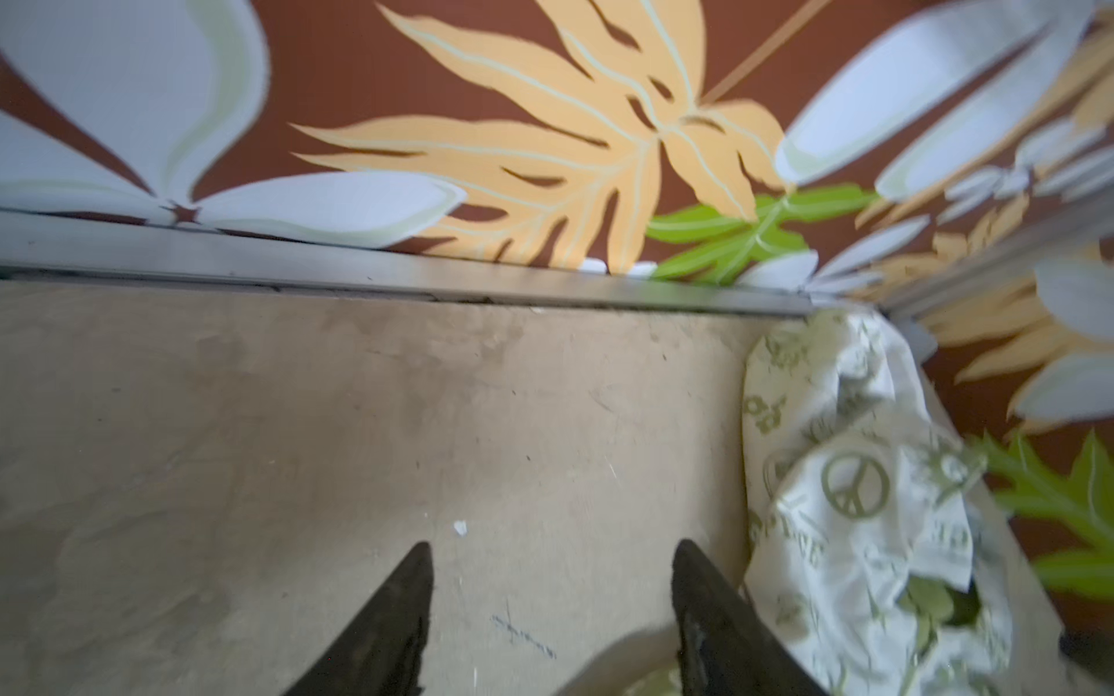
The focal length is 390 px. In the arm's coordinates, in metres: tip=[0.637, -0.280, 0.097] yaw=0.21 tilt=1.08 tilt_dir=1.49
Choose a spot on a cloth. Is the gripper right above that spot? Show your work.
Cloth: at (872, 547)
Going straight down, the gripper lands at: (466, 575)
Gap right in the image: about 0.169 m
Gap up in the image: about 0.010 m
Image right, in the arm's axes = (cos(yaw), sin(yaw)) = (cos(0.21), sin(0.21)) = (0.978, 0.208)
Image up, in the arm's axes = (-sin(yaw), cos(yaw)) = (-0.208, 0.978)
Move = gap right * image right + gap up * image up = 0.169 * (0.978, 0.208) + 0.010 * (-0.208, 0.978) = (0.163, 0.045) m
Target = tip + move = (0.637, -0.280) + (0.163, 0.045) = (0.800, -0.235) m
Length of the move = sqrt(0.163^2 + 0.045^2) = 0.169 m
Lined up (within 0.02 m)? 0.169 >= 0.02, so no
